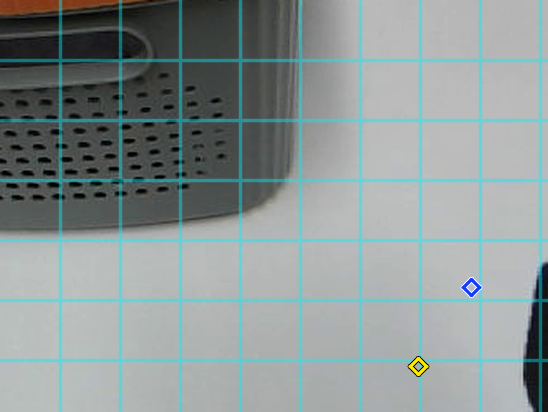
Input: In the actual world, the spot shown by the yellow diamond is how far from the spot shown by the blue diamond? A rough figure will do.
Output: ~0.05m
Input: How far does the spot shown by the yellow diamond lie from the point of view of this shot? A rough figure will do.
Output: ~0.39m
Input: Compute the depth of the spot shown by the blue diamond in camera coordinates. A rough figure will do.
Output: ~0.41m
